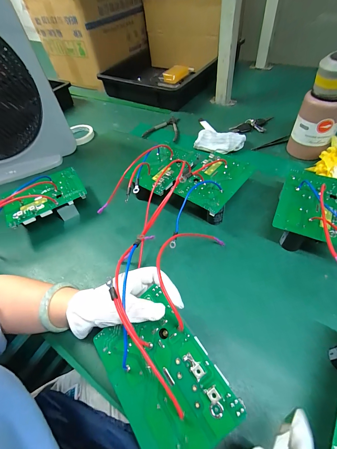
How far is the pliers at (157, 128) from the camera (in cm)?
68.4
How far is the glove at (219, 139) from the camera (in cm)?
59.7
